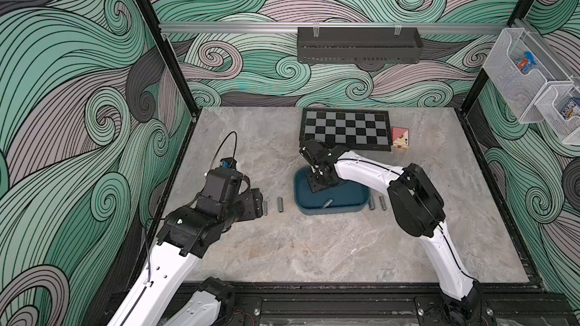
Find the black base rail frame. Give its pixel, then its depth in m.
(514, 305), 0.770 m
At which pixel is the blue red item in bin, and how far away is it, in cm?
(527, 60), 84.5 cm
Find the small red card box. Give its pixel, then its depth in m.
(400, 135), 1.119 m
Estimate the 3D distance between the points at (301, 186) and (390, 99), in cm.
56.2
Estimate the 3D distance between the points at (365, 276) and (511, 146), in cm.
67.5
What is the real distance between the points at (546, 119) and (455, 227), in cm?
40.5
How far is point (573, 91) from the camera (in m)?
0.712
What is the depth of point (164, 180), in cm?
104.3
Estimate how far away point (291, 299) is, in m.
0.781
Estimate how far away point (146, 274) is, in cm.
43.5
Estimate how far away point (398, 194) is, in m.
0.559
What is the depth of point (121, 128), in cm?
81.9
